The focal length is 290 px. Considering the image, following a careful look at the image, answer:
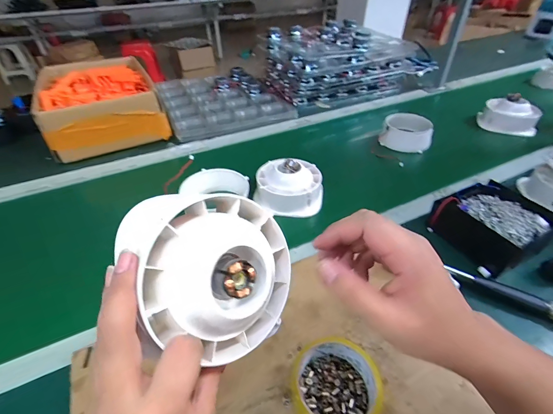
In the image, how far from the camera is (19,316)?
0.633 m

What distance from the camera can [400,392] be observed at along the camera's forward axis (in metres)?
0.333

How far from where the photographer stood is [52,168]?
2.330 ft

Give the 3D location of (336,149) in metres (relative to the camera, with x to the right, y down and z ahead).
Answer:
(0.261, -0.249, 1.274)

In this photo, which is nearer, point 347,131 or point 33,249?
point 33,249

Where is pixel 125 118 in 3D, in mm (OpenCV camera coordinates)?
(-370, -218, 722)

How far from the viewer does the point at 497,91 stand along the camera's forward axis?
3.099 ft

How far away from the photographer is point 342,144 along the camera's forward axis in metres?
1.239

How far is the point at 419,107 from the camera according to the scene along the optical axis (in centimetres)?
113.3

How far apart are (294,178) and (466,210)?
30.1cm

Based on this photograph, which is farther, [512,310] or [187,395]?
[512,310]

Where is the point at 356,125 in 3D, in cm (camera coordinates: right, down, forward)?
(30.8, -31.3, 113.1)

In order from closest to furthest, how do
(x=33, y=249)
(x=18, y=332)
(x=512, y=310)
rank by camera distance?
(x=512, y=310) < (x=18, y=332) < (x=33, y=249)

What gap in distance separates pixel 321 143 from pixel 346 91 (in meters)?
0.299

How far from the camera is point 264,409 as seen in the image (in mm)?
322

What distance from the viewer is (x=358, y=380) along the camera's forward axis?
0.335 meters

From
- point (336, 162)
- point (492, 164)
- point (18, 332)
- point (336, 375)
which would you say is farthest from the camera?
point (336, 162)

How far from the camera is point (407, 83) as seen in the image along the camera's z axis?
104.7 cm

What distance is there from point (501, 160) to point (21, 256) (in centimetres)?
126.4

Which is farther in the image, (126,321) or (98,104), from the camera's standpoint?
(98,104)

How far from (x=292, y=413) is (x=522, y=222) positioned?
435 millimetres

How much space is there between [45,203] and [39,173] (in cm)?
7.6

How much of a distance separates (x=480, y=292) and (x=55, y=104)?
0.939 meters
